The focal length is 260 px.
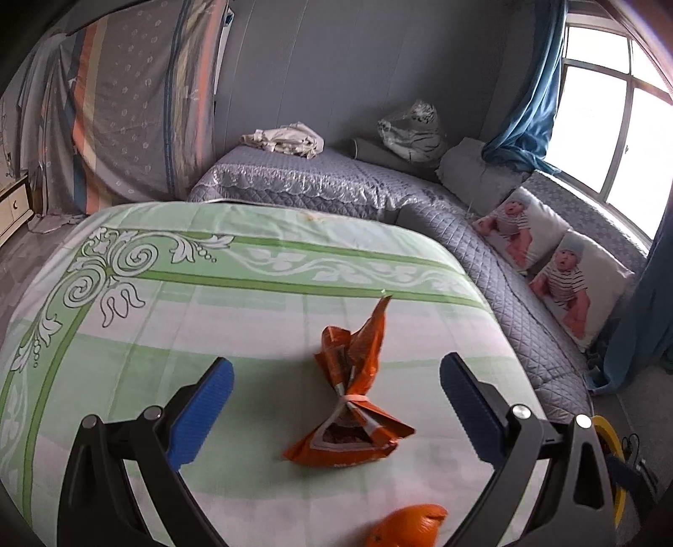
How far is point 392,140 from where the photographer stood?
1.638 m

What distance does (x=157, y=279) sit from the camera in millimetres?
250

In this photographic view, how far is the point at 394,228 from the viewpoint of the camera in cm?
48.9

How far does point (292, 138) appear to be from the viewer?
1.356 meters

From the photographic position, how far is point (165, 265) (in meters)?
0.268

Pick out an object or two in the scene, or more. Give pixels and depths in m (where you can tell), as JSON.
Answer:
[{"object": "green-and-white tablecloth", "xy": [210, 303], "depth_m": 0.249}, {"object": "mattress", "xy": [294, 179], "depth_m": 1.069}, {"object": "grey quilted sofa", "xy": [484, 253], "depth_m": 0.906}, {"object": "orange snack wrapper", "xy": [353, 400], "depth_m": 0.176}, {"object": "orange peel", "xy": [406, 530]}]

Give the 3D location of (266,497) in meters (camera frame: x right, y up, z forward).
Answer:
(-0.049, -0.146, 0.130)

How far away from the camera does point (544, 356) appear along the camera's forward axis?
50.4 centimetres

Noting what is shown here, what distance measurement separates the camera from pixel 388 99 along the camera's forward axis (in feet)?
5.250

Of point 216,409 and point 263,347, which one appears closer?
point 216,409

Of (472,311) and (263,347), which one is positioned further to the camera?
(472,311)

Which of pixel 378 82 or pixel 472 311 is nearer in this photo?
pixel 472 311

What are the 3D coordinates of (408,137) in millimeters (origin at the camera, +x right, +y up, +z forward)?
(524, 1096, 1636)

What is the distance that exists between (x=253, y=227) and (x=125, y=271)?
19.9 centimetres

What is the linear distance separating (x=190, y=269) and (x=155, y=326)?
0.090 meters

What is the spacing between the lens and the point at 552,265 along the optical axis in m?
0.778

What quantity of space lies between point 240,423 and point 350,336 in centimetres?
11.6

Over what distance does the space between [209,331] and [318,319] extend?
11.3cm
